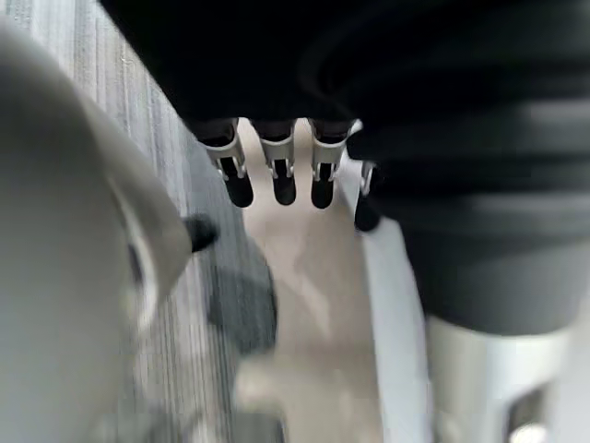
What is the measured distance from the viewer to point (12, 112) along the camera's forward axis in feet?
0.348

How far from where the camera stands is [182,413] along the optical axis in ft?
1.600

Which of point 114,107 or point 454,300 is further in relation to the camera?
point 114,107

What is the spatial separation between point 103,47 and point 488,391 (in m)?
0.823

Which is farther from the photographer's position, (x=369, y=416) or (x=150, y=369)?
(x=150, y=369)

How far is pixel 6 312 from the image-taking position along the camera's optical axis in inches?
3.89

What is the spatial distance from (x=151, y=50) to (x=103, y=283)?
0.127 m

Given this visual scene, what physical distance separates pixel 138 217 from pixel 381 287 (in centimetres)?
14.9

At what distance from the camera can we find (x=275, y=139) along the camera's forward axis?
13.1 cm

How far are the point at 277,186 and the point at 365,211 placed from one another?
0.180 feet

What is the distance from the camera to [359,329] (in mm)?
193

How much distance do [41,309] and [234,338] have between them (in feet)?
1.495

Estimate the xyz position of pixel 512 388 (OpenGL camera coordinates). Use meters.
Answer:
(0.055, -0.041, -0.073)

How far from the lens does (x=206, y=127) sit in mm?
100

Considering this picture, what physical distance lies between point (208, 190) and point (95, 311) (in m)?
0.471

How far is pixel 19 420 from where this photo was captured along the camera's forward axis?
0.107 meters

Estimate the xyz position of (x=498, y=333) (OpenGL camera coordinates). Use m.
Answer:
(0.049, -0.026, -0.070)

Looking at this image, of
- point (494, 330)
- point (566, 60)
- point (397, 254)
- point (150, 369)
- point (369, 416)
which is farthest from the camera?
point (150, 369)

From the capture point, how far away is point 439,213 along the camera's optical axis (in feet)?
0.201

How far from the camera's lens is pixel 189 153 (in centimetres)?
59.6

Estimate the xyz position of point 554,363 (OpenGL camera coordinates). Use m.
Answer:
(0.063, -0.033, -0.069)

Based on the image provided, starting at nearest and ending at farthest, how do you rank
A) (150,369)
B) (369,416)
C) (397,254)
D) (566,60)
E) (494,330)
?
(566,60) → (494,330) → (397,254) → (369,416) → (150,369)
